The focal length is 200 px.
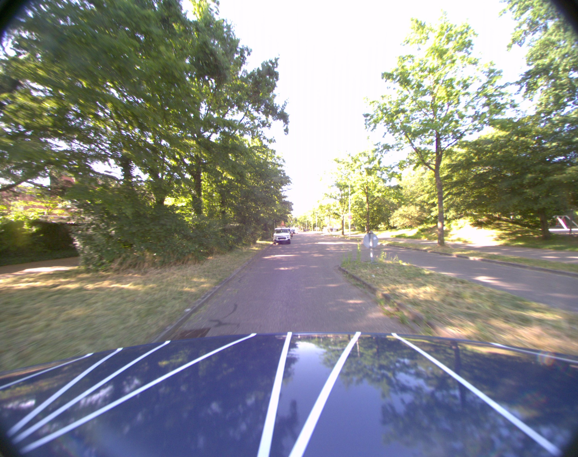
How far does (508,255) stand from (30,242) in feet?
81.9

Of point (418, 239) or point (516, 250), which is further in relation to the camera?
point (418, 239)

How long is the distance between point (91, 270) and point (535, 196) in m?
20.2

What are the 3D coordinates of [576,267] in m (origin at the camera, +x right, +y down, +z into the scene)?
(10.52, 1.35, 7.46)

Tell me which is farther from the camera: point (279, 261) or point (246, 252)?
point (246, 252)

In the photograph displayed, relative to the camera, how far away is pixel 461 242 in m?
17.5

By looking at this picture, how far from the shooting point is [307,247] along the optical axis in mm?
17854

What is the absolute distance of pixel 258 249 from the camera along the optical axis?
15793 millimetres

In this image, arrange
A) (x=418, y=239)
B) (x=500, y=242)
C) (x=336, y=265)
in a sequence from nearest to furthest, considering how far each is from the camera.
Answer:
(x=336, y=265) → (x=500, y=242) → (x=418, y=239)

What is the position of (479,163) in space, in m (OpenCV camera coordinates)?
(12.09, -4.30, 12.92)

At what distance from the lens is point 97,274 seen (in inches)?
252

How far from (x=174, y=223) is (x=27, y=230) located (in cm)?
1010

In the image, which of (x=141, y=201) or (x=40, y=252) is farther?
(x=40, y=252)

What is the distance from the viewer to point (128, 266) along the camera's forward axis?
6601 millimetres

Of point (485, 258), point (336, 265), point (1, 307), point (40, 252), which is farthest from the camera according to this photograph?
point (40, 252)

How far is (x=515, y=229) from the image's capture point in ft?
55.5

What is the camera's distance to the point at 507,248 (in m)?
13.2

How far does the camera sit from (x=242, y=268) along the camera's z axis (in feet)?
28.2

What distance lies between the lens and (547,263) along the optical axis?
8.56m

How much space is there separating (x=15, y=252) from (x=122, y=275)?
26.7 feet

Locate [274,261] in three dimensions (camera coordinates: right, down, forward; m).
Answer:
(-0.84, 1.61, 10.73)

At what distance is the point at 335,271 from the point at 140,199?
717 cm

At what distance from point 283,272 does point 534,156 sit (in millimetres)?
15997
